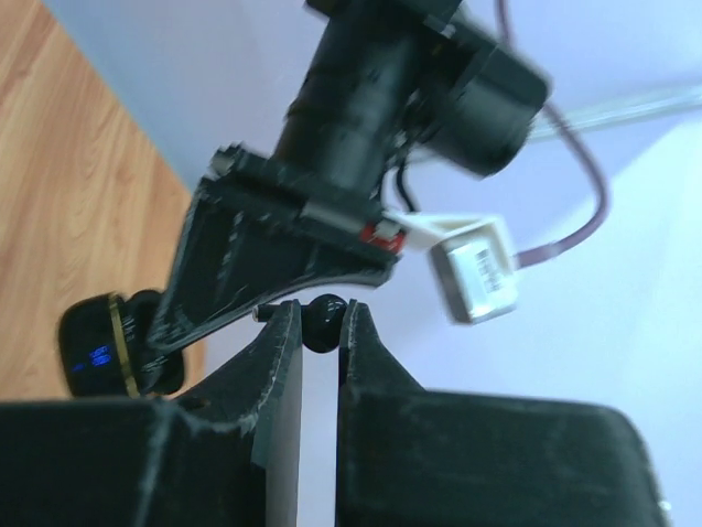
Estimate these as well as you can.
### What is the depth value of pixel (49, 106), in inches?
20.0 inches

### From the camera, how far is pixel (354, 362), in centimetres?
9.5 centimetres

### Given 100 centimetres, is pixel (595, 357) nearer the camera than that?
yes

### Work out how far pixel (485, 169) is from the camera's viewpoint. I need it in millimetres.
273 millimetres

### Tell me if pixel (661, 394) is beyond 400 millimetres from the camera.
yes

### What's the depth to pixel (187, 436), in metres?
0.042 metres

